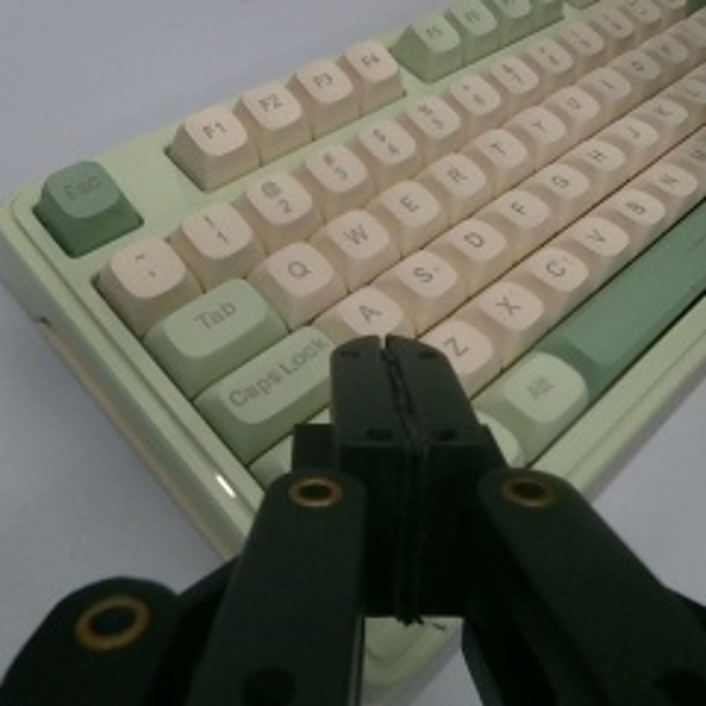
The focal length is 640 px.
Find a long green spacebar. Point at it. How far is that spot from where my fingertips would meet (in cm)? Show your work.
Where the fingertips would meet: pixel (369, 396), depth ≈ 11.4 cm
Long green spacebar: pixel (601, 336), depth ≈ 14.9 cm
Forward = object depth − fingertip depth = 14.9 − 11.4 = 3.5 cm
Right of the fingertips ≈ 5.8 cm
Down from the fingertips ≈ -1.1 cm
Total distance = √(forward² + right² + down²) = √(3.5² + 5.8² + (-1.1)²) = 6.9 cm
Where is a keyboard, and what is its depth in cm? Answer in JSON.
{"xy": [510, 186], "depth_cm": 18.1}
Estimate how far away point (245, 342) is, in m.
0.139
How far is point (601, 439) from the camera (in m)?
0.141
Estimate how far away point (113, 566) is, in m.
0.138
